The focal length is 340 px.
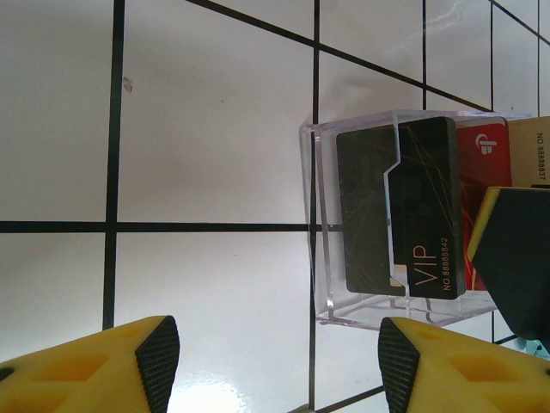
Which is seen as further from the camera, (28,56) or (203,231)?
(203,231)

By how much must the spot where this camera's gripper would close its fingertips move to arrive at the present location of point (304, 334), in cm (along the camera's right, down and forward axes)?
(1.5, 3.2, 8.4)

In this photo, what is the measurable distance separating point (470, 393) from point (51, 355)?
0.08 metres

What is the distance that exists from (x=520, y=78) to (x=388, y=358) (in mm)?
359

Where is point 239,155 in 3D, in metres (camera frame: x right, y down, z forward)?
(-0.016, -0.025, 0.159)

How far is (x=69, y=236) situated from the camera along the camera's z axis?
121mm

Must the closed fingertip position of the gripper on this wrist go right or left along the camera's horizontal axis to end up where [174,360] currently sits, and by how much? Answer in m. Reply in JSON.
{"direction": "left", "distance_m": 0.028}

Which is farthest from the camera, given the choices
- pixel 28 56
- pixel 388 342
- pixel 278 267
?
pixel 278 267

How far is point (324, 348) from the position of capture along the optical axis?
18.5cm

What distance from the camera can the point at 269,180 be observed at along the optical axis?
168 millimetres

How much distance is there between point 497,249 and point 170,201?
13.5 centimetres

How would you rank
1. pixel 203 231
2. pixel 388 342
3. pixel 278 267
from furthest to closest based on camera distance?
1. pixel 278 267
2. pixel 203 231
3. pixel 388 342

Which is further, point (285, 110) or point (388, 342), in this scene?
point (285, 110)

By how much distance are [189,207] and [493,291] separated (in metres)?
0.13

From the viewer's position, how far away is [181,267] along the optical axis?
0.14 metres

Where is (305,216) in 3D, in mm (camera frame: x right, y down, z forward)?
(17, 4, 180)

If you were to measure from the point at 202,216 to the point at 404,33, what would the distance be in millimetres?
189

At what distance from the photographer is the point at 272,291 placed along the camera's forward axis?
0.551 ft

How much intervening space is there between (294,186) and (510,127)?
114mm

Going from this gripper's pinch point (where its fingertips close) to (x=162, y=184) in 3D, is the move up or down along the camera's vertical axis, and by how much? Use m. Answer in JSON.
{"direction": "up", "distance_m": 0.044}

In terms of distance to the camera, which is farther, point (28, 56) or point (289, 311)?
point (289, 311)

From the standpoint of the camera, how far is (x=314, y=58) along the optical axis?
18.5cm

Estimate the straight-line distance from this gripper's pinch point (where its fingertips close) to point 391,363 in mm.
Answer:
30

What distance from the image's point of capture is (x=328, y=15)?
19.1 cm

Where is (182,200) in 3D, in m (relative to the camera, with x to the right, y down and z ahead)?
(-0.038, -0.003, 0.144)

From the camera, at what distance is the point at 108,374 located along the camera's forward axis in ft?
0.20

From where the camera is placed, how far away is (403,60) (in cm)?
22.8
